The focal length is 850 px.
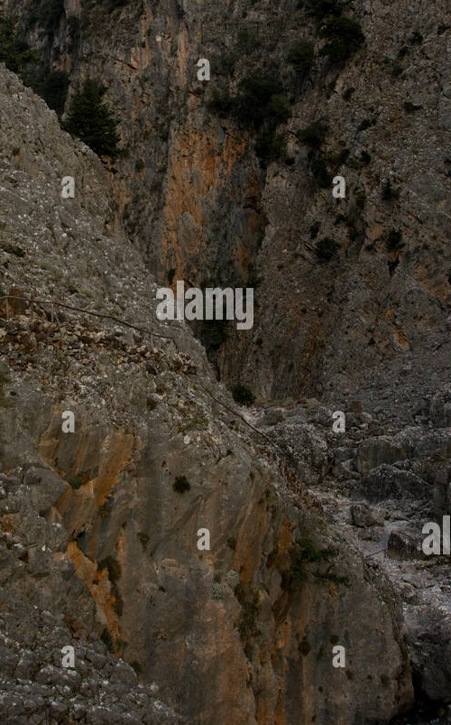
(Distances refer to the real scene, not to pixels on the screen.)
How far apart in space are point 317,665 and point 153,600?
3654 millimetres

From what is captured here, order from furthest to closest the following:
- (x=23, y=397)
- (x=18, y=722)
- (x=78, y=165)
(x=78, y=165) > (x=23, y=397) > (x=18, y=722)

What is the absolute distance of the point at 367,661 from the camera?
1283 cm

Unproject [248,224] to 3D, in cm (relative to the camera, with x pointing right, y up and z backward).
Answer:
(112, 676, -4143)

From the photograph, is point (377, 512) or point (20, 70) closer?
point (377, 512)

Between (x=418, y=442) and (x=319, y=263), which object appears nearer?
(x=418, y=442)

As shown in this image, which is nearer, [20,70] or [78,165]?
[78,165]

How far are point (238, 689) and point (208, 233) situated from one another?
1320 inches

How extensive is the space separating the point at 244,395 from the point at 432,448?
1383cm

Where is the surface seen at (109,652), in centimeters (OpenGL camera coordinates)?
(-128, -319, -938)

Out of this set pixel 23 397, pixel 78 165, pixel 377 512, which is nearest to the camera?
pixel 23 397

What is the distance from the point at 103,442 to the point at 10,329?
1.71m

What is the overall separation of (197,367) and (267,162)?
29855mm

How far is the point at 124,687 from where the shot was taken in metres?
8.98

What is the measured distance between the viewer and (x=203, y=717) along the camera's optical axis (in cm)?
997

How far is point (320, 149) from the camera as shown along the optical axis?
38295mm

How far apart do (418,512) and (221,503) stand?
1143cm

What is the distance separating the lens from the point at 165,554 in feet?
34.1

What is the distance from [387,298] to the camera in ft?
113

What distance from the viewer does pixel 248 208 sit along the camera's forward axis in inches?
1638

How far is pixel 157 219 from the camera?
141 ft

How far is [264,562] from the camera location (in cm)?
1174

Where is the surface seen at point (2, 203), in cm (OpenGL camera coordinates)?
(-298, 212, -1123)
